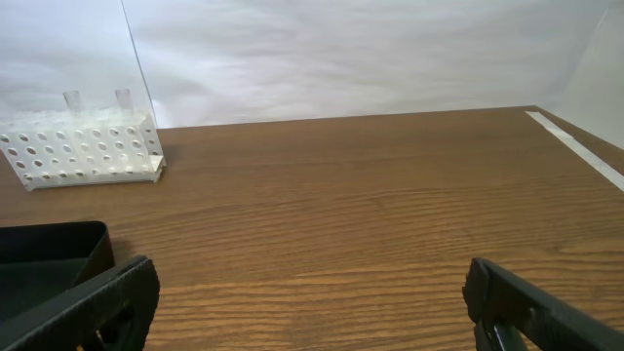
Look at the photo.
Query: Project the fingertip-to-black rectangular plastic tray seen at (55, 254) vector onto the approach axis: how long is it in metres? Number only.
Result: 0.142
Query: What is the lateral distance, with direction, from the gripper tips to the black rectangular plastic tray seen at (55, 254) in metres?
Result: 0.275 left
